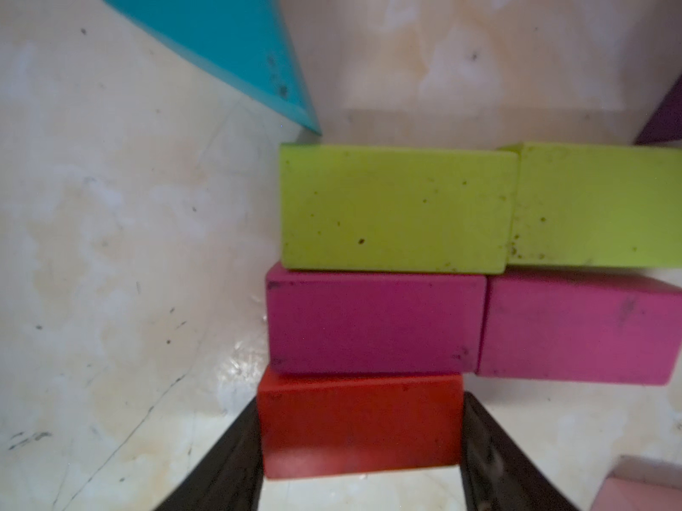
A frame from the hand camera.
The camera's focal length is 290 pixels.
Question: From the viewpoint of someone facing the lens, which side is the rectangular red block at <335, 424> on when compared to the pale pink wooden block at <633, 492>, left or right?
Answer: right

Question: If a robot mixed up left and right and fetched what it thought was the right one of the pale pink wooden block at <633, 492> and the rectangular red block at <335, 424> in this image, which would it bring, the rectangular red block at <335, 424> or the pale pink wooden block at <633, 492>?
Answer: the rectangular red block

